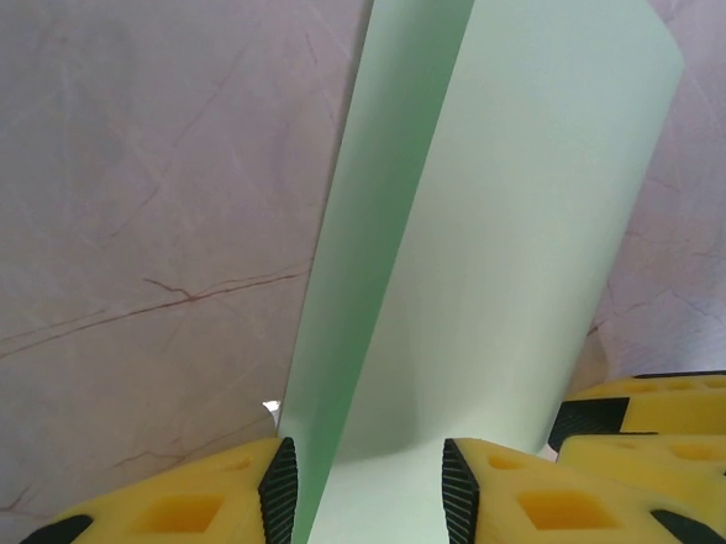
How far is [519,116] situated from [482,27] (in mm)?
20

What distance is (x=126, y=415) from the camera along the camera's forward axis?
0.248 feet

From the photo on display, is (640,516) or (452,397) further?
(452,397)

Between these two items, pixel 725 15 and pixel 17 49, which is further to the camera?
pixel 725 15

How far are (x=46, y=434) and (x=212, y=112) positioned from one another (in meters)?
0.053

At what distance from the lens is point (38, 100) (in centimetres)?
5.9

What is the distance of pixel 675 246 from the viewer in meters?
0.167

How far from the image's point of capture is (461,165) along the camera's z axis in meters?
0.094

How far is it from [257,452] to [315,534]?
0.031 m

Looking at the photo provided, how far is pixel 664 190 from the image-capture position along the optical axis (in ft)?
0.497

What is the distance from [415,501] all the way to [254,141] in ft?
0.299

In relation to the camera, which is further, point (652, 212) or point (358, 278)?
point (652, 212)

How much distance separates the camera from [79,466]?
0.242ft

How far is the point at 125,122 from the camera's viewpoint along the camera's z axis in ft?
0.211

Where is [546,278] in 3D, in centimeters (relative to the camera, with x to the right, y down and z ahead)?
(4.7, 0.2, 12.3)

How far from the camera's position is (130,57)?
0.063 m

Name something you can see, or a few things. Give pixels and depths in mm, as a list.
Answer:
- paper (496,227): 105 mm

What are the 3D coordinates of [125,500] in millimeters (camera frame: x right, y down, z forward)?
(-33, 32, 66)
